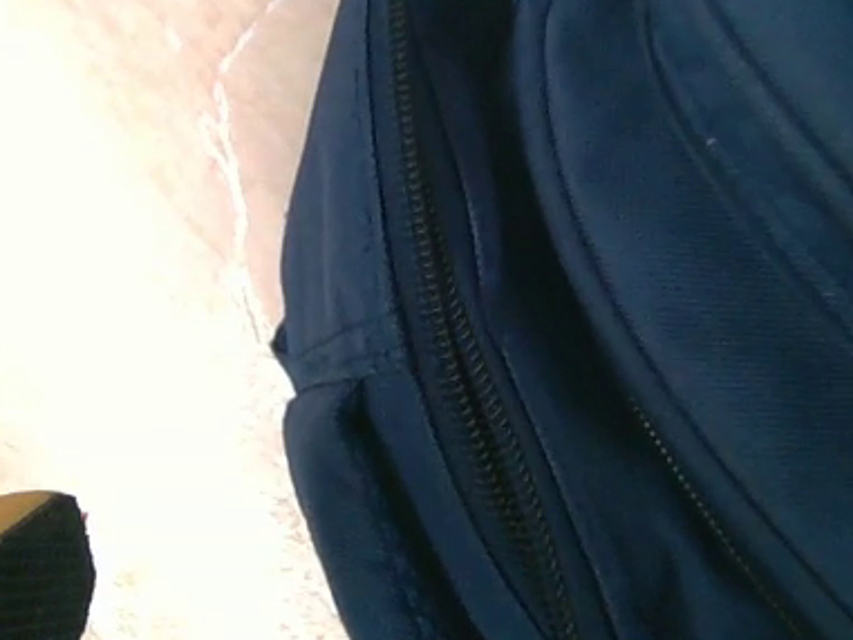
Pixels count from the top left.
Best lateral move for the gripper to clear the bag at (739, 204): left.
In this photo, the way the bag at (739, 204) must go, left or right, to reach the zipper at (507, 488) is left.
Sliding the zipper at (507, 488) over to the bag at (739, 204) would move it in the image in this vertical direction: up.
